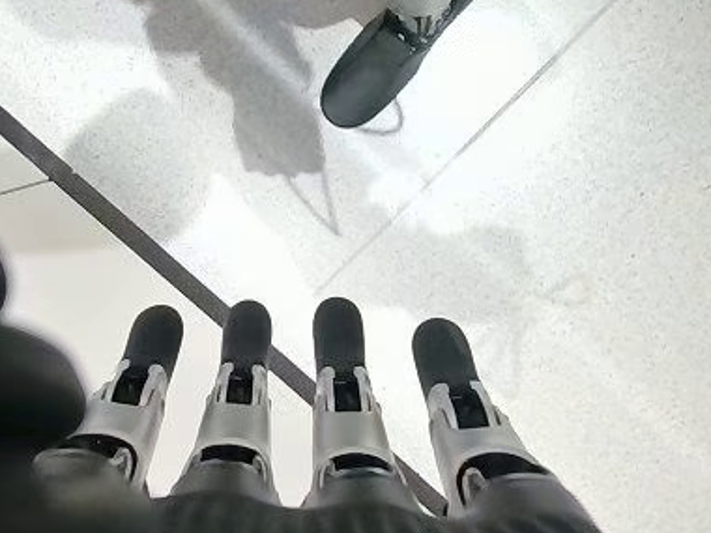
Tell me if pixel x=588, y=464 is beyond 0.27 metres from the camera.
yes

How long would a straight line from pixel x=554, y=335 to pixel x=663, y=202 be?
In the real scene, pixel x=554, y=335 and pixel x=663, y=202 are separated by 0.165 metres, point to point.

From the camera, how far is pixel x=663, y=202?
The range from the camera to pixel x=663, y=202 is 0.639 metres.

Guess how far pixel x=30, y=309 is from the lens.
Relative to the camera, pixel x=30, y=309 sits at a depth of 0.394 metres.

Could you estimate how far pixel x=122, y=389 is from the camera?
The range from the camera to pixel x=122, y=389 is 0.107 metres.

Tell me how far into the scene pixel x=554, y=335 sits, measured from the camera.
In this image, the depth of pixel x=554, y=335 is roughly 0.648 metres.

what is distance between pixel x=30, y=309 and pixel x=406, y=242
The actual distance between pixel x=30, y=309 and pixel x=406, y=242 is close to 0.389 metres.

